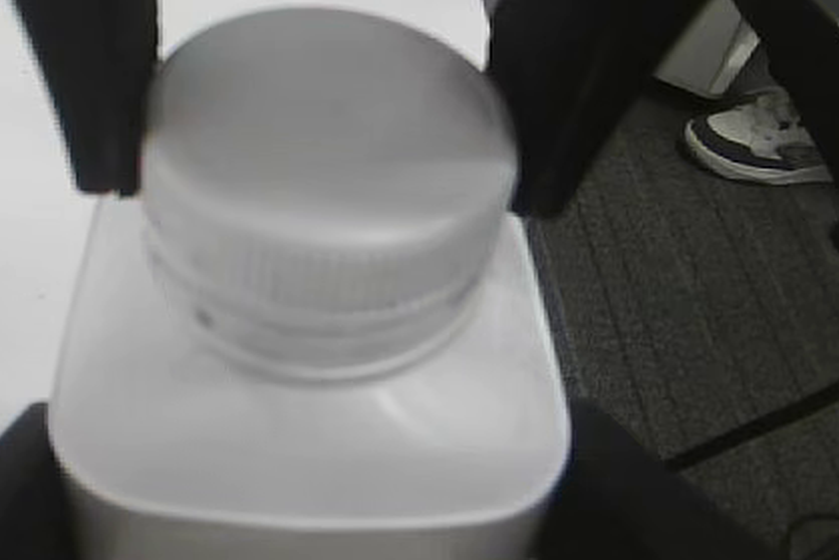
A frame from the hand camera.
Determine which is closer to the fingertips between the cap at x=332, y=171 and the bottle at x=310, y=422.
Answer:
It's the bottle.
